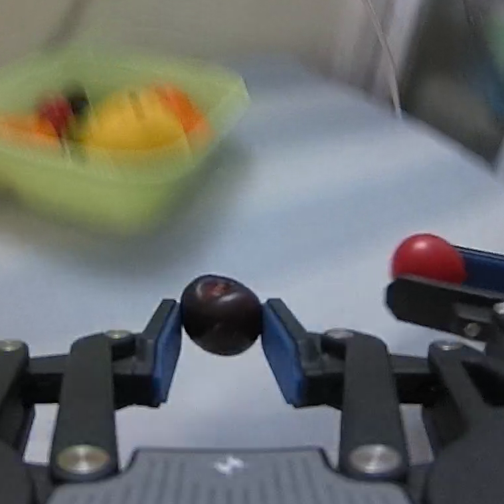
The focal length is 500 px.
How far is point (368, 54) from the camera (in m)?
0.634
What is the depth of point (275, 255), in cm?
27.7
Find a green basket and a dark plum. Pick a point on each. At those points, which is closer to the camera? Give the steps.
Green basket: pixel (111, 198), depth ~ 26.2 cm
Dark plum: pixel (221, 315), depth ~ 13.9 cm
Depths: 13.9 < 26.2
Closer to the camera: dark plum
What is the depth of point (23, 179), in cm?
27.5
